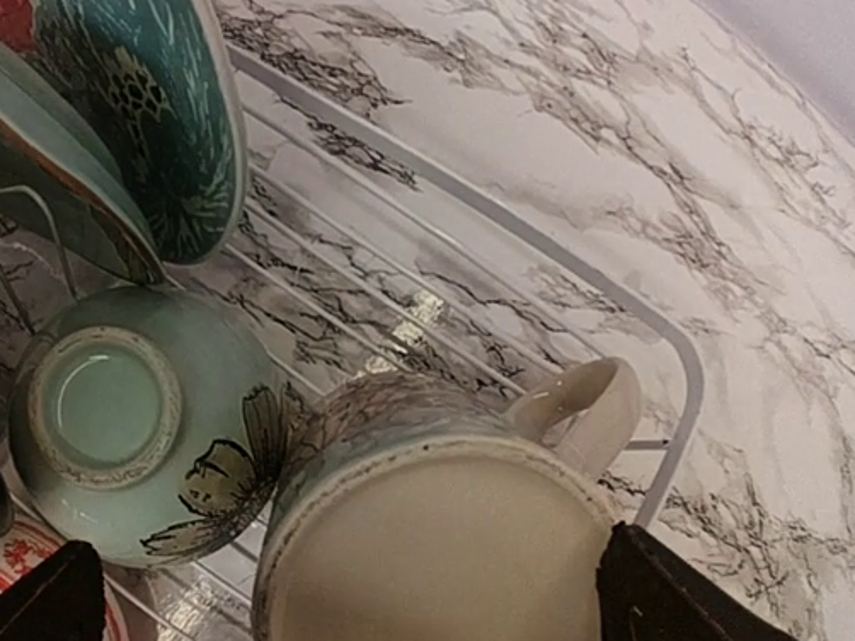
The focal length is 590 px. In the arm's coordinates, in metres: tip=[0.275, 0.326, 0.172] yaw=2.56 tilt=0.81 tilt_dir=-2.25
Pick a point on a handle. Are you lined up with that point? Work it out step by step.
Handle: at (595, 435)
Going straight down, the gripper lands at: (352, 580)
Offset right in the image ≈ 0.069 m
Offset up in the image ≈ 0.026 m
Image right, in the arm's axes = (cos(yaw), sin(yaw)) = (cos(2.56), sin(2.56)) = (-0.836, 0.549)
Image up, in the arm's axes = (-sin(yaw), cos(yaw)) = (-0.549, -0.836)
Move = offset right × image right + offset up × image up = 0.069 × (-0.836, 0.549) + 0.026 × (-0.549, -0.836) = (-0.072, 0.016) m
New position = tip + move = (0.275, 0.326) + (-0.072, 0.016) = (0.203, 0.342) m
Length of the move = √((-0.072)² + 0.016²) = 0.074 m
Lined up (within 0.02 m)? 0.074 ≥ 0.02, so no
